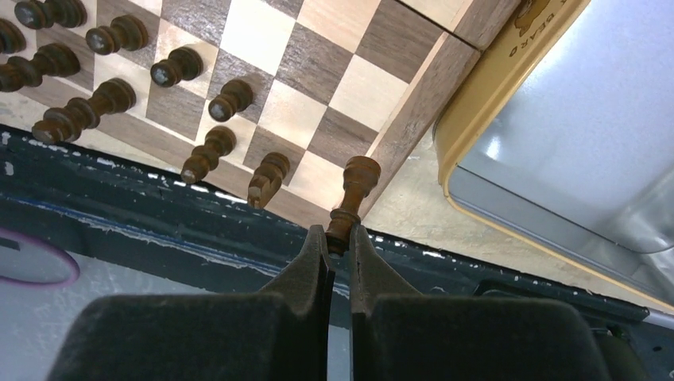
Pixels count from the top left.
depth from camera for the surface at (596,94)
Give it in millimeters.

I'd say 181 mm.

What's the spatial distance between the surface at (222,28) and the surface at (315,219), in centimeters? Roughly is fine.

About 12 cm, straight-line.

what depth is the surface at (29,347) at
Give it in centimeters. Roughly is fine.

42 cm, roughly.

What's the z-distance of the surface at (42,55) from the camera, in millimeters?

That's 172 mm.

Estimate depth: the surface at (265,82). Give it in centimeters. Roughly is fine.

It's roughly 18 cm from the lens.

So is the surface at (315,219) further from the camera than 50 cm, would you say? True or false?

False.

